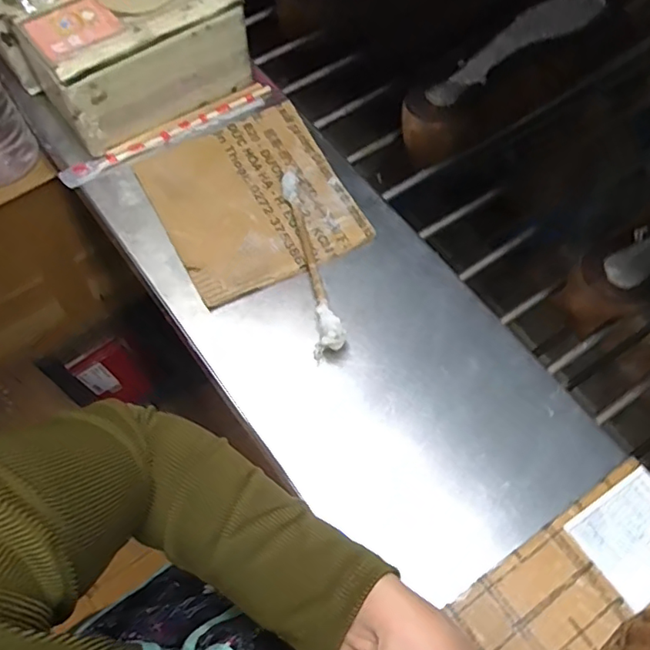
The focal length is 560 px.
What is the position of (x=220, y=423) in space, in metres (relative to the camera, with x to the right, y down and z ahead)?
(-0.224, 0.217, 1.194)

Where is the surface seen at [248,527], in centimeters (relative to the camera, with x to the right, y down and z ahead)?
(-4.1, 11.0, 29.0)

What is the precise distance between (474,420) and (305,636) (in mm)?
249

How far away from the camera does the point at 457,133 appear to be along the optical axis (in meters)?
0.648

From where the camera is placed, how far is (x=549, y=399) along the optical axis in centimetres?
47.0

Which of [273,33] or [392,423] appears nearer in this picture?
[392,423]

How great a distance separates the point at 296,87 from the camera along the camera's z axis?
727mm

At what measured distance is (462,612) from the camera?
0.379 m

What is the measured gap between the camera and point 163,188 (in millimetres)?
585

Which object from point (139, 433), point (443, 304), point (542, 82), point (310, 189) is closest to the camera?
point (139, 433)

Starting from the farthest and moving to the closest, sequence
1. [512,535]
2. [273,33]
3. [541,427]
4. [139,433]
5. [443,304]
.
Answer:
1. [273,33]
2. [443,304]
3. [541,427]
4. [512,535]
5. [139,433]

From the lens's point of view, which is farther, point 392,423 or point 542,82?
point 542,82

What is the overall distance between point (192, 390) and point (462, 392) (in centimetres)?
79.3

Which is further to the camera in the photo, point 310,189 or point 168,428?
point 310,189

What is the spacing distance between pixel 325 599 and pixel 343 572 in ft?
0.052

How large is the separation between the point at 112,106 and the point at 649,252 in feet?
1.732

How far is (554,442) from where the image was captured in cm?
44.8

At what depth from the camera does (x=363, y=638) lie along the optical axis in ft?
0.800

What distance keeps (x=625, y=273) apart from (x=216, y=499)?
425 mm

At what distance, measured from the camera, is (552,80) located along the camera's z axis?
69.0 cm

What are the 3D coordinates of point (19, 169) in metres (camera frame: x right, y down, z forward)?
(-0.369, -0.182, 0.715)

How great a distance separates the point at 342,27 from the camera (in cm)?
75.4

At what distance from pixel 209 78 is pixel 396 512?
1.554 feet
